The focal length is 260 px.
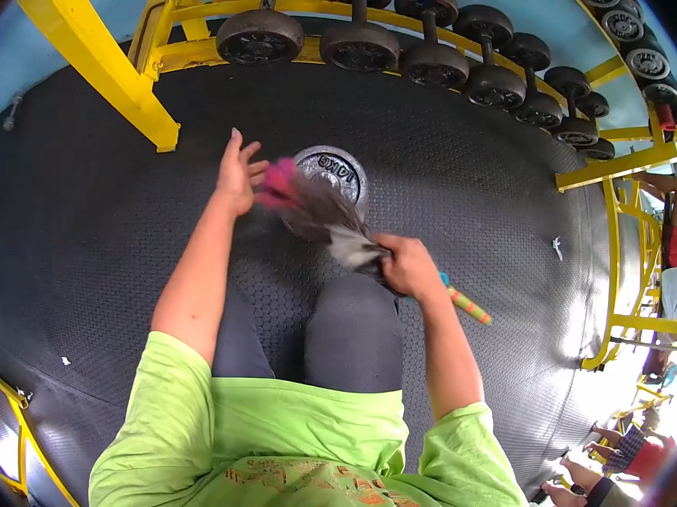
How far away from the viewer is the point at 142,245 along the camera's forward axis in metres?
0.55

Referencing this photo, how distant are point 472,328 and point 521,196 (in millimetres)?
540

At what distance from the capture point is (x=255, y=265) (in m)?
0.62

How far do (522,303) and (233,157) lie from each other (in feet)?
3.39

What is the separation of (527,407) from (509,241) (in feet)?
2.82

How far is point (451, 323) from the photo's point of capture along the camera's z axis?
32.8cm

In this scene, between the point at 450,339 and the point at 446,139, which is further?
the point at 446,139

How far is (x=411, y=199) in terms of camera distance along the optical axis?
27.72 inches

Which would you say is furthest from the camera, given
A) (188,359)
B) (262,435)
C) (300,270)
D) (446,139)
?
(446,139)

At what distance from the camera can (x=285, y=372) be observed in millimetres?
630

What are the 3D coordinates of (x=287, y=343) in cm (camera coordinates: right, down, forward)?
(-12.8, 23.1, 62.9)

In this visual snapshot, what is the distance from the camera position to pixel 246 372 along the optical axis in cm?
38.7

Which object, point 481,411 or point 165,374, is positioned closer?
point 165,374

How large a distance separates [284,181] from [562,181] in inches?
53.70

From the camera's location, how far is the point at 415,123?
2.433ft

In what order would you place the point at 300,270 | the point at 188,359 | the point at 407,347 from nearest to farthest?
the point at 188,359, the point at 407,347, the point at 300,270

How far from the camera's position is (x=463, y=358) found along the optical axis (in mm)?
317

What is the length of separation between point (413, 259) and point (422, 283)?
36 mm

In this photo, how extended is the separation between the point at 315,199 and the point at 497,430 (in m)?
1.24

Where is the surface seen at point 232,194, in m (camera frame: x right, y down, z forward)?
(-0.150, -0.083, 0.344)

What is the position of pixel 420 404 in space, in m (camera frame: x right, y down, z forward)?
(0.162, 0.294, 0.429)

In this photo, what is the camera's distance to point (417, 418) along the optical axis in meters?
0.43
